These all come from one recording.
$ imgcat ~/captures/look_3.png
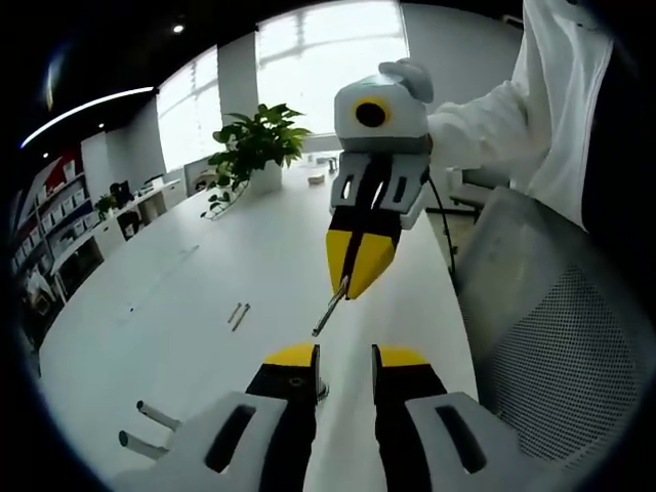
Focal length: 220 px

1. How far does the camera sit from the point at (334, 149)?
224.1 centimeters
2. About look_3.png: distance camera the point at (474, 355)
21.7 centimeters
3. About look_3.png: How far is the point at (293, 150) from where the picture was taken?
76.7 centimeters
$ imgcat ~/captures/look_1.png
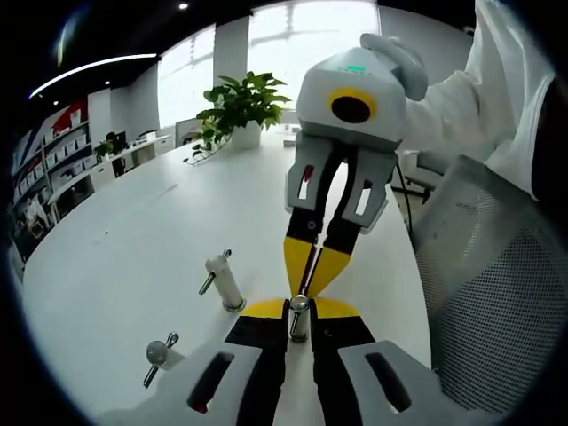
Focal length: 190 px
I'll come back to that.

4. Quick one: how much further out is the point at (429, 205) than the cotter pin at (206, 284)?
12.4 centimeters
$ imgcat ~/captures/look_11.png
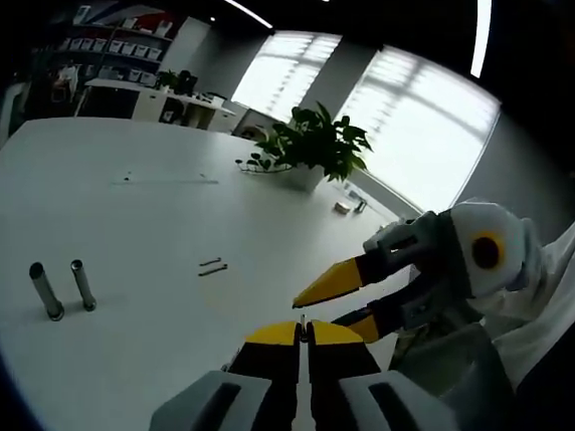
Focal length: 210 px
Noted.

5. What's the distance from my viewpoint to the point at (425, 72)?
178.0 centimeters
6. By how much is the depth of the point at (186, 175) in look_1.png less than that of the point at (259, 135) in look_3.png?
16.7 centimeters
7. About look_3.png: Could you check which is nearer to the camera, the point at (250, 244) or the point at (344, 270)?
the point at (344, 270)
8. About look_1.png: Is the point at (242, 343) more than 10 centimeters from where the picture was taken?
nope
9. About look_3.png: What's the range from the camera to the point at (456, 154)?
21.7 centimeters
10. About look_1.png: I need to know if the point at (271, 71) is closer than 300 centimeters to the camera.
yep
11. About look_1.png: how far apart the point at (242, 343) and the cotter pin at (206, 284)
8.1 centimeters
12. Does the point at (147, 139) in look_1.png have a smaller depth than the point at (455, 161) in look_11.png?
nope
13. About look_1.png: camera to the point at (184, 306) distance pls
16.6 centimeters
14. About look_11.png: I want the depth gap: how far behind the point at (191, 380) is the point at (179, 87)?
252.2 centimeters
